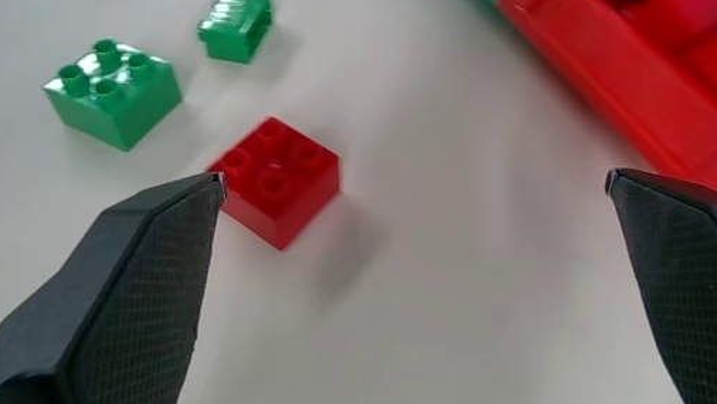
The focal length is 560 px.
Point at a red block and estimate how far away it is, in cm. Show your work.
Pixel: (277, 179)
Endpoints: (236, 219), (312, 139)
Apparent size = √((312 − 236)² + (219 − 139)²) = 110 px
True size ≈ 3.5 cm
Depth = focal length × true size / apparent size = 560 × 3.5 / 110 = 17.8 cm
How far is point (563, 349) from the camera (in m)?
0.158
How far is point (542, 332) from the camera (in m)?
0.162
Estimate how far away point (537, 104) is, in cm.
22.4
